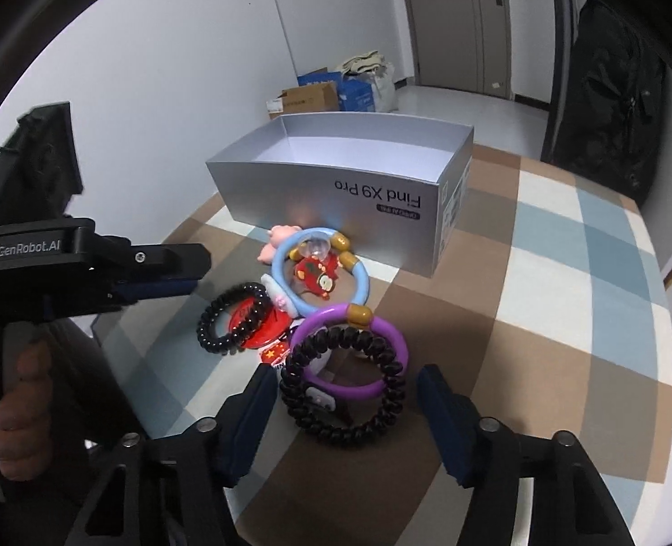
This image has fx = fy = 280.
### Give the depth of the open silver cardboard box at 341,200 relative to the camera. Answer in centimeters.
approximately 15 centimeters

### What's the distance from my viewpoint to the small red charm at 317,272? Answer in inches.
approximately 6 inches

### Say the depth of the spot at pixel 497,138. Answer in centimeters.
approximately 115 centimeters

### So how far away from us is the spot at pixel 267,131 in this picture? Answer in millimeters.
approximately 235 millimeters

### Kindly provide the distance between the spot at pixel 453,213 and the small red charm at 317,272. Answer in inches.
approximately 4 inches

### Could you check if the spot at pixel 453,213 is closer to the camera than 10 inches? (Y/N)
Y

